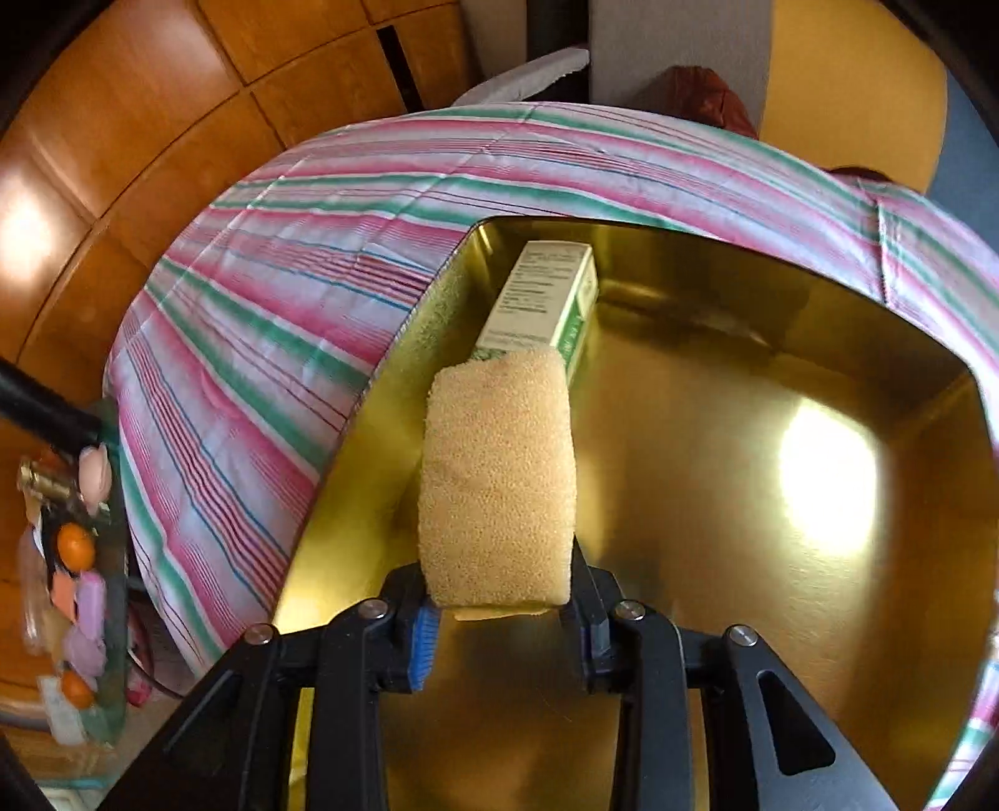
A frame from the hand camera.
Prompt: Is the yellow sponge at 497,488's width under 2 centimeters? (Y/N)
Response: N

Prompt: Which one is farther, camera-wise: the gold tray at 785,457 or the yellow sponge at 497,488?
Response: The gold tray

